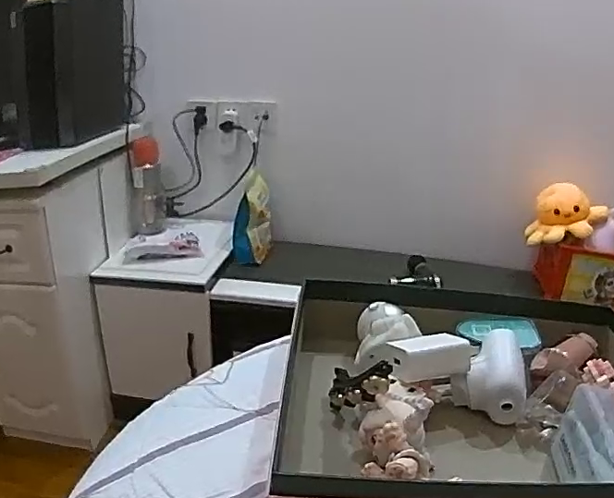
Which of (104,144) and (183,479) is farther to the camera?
(104,144)

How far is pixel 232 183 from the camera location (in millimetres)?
1558

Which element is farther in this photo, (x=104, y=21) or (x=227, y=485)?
(x=104, y=21)

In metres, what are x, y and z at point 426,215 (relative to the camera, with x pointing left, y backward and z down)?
(-0.319, -1.516, -0.096)

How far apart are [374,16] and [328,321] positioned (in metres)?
1.120

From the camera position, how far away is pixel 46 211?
110.1cm

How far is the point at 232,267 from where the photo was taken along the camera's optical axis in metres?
1.412

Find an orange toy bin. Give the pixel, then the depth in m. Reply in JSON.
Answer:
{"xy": [606, 279], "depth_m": 1.264}

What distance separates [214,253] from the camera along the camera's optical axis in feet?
4.565

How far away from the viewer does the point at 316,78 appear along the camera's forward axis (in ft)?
4.739

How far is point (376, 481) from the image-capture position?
25.4cm

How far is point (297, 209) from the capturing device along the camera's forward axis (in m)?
1.571

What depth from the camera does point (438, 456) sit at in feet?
1.138

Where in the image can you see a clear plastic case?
[606, 445]

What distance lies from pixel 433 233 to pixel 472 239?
108 mm

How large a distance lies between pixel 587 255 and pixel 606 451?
1.100m

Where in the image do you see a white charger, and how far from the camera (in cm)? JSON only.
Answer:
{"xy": [430, 358], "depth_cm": 37.1}

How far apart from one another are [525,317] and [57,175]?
3.282 ft

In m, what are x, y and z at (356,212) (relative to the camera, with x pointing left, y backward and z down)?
(-0.133, -1.546, -0.102)
